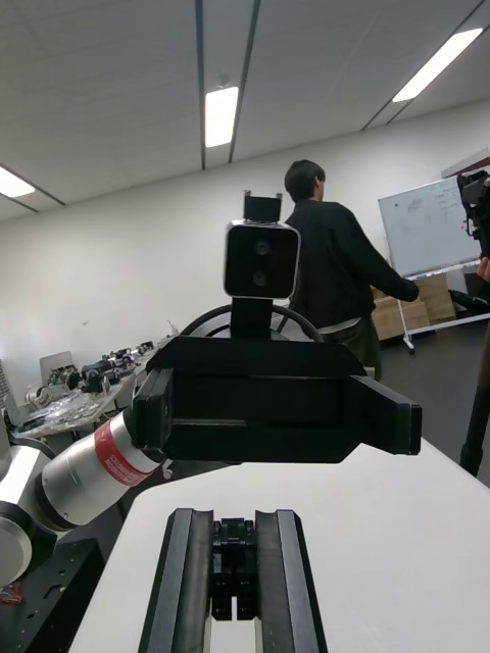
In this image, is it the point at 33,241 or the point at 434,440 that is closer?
the point at 434,440

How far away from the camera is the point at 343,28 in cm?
297.0

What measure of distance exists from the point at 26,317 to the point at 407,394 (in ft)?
14.78

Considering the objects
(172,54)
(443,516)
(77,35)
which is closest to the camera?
(443,516)

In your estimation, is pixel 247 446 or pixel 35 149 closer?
pixel 247 446

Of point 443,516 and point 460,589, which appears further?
point 443,516

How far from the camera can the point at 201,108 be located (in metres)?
3.62

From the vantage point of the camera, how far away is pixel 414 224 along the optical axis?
14.639 feet

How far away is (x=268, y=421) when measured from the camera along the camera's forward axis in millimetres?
211

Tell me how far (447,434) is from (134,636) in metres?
2.48

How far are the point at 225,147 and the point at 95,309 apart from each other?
252.8 cm

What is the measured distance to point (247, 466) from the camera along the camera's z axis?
104.2 cm

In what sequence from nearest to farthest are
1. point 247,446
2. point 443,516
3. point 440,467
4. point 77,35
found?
point 247,446
point 443,516
point 440,467
point 77,35

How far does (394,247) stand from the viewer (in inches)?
175.53

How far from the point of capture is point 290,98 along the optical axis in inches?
152.43

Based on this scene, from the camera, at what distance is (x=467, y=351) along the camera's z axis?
4.05m

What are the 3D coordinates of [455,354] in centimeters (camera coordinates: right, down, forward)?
(221.1, 27.5, 407.5)

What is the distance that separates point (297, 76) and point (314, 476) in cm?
366.2

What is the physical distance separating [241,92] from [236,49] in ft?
2.10

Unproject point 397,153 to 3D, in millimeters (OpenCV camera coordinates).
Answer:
(2035, -2243, 5123)

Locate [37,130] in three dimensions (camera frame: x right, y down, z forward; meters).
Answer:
(-1.671, -1.636, 3.283)

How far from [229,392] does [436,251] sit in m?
4.86

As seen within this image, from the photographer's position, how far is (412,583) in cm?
54.3
